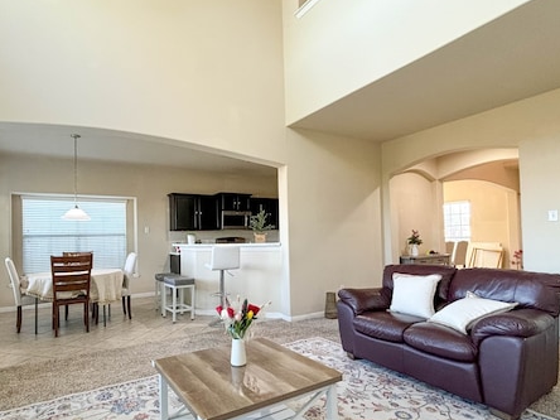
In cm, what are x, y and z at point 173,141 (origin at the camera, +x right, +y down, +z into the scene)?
(-126, -78, 381)

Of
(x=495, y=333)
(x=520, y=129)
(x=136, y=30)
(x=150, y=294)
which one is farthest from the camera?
(x=150, y=294)

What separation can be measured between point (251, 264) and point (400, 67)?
3.09 meters

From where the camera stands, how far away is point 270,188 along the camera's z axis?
826cm

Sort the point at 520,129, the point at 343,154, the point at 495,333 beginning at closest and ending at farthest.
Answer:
1. the point at 495,333
2. the point at 520,129
3. the point at 343,154

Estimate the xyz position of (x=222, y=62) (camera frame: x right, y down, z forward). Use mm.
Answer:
(-752, -1853, 4256)

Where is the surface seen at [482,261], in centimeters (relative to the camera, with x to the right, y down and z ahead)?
(496, 132, 861)

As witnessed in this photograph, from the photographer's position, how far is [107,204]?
21.0 feet

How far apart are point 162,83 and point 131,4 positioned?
2.90 feet

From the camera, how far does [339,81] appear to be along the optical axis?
3910 mm

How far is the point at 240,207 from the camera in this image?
7.38 meters

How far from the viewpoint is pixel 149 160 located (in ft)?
20.7

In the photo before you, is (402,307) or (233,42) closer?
(402,307)

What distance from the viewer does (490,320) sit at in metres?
2.17

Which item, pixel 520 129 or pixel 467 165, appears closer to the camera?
pixel 520 129

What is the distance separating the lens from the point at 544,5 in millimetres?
2558

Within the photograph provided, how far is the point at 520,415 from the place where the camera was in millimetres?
2102

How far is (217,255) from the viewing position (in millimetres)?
4341

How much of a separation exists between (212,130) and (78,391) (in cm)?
300

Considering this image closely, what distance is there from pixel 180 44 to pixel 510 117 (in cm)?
408

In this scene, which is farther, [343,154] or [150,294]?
[150,294]

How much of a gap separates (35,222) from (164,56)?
423 centimetres

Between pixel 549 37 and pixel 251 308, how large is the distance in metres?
3.21
